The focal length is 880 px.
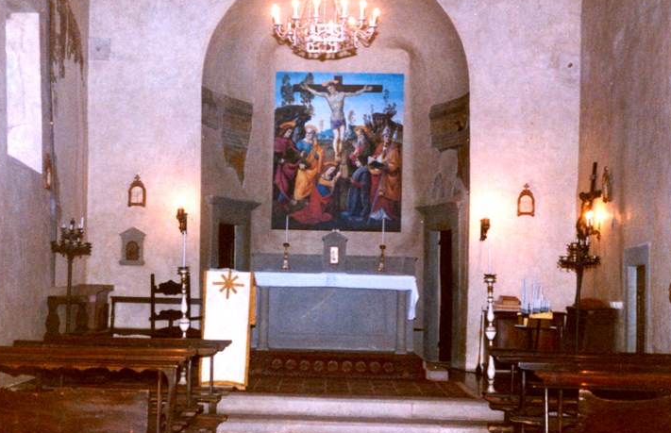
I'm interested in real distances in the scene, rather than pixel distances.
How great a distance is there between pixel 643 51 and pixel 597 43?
6.76ft

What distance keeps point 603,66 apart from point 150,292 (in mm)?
6741

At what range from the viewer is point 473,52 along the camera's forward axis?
40.6 feet

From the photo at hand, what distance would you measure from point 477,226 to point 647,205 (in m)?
3.39

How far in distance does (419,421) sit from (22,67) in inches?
241

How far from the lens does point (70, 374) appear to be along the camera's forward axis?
974cm

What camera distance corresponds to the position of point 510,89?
12.4 m

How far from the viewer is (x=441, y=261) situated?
14.0 metres

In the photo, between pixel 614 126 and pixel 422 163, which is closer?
pixel 614 126

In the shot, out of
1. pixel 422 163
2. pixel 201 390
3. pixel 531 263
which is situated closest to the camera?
pixel 201 390

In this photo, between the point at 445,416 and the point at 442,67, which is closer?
the point at 445,416

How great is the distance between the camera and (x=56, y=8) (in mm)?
11027

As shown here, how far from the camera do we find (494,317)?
436 inches

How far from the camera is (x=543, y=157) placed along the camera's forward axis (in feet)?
40.5

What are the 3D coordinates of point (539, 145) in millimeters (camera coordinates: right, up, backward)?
(2850, 989, -12360)

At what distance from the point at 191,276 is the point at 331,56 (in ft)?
15.3

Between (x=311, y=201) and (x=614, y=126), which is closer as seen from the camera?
(x=614, y=126)

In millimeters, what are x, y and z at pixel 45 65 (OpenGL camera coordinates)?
(-3469, 1808, -10601)

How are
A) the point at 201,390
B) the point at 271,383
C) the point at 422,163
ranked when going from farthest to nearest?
the point at 422,163 → the point at 271,383 → the point at 201,390

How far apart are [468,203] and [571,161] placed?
1.54 meters

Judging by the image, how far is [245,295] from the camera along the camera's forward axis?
904 cm

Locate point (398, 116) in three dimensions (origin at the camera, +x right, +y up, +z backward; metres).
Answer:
(1.06, 1.68, -14.82)

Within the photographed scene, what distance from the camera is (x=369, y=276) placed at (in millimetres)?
11815
